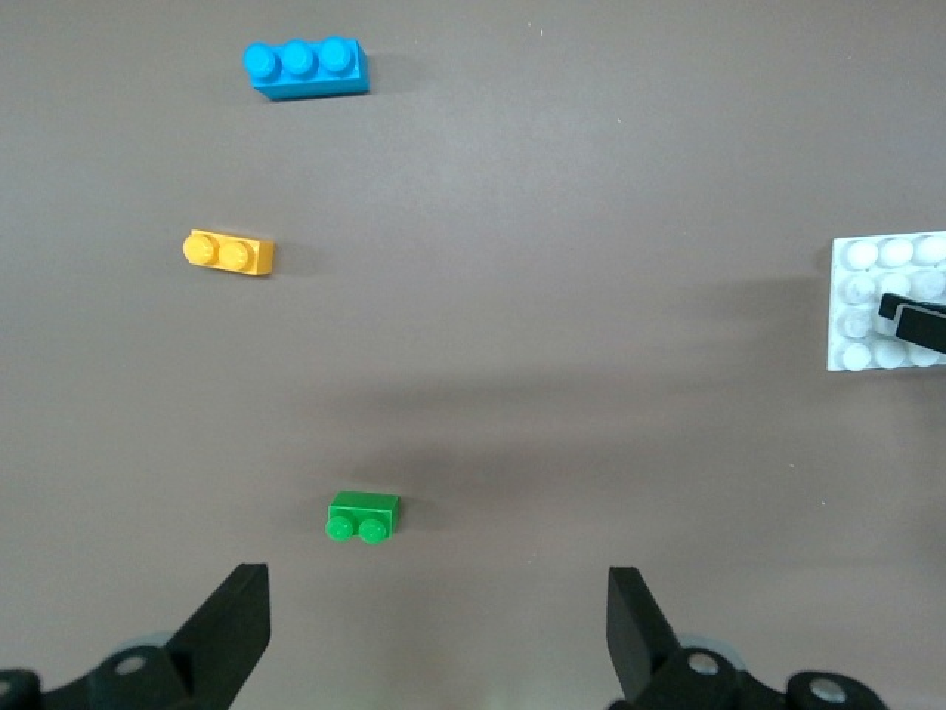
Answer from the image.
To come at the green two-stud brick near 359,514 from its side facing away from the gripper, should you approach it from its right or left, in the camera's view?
Left
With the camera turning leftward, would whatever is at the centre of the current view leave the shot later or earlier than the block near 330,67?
Earlier
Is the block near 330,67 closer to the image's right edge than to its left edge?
No
